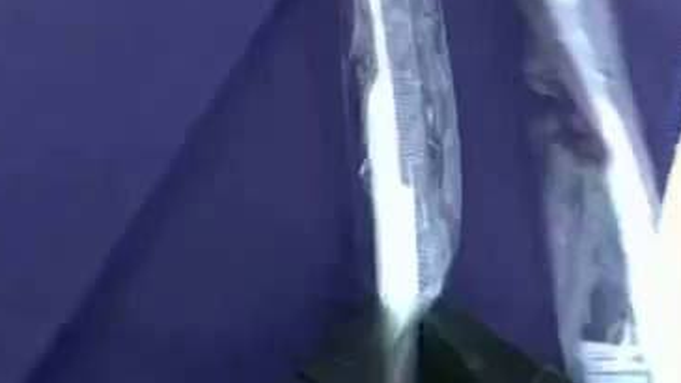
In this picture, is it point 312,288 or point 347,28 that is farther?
point 347,28

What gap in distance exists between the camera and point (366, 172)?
0.12 metres

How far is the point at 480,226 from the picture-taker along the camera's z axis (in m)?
0.12

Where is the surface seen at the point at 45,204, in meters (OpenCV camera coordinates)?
(-0.050, 0.002, 0.102)

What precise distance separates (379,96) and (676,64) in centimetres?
7.9

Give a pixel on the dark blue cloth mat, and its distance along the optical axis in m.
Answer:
(75,120), 0.110 m

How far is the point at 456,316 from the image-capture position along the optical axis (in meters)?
0.09

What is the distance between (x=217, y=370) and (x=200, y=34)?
66mm

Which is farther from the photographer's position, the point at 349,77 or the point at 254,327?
the point at 349,77

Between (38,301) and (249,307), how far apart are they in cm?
3.4

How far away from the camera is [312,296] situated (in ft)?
0.35

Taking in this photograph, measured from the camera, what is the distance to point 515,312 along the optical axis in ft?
0.38

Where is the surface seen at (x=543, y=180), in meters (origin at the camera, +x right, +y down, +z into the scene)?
(0.043, -0.002, 0.127)

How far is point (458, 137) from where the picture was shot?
0.413ft

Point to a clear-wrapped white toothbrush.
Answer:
(394, 156)

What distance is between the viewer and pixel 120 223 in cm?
10.4

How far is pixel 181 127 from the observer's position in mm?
114

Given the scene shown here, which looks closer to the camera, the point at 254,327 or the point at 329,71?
the point at 254,327

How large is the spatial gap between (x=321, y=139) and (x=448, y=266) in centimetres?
3.5
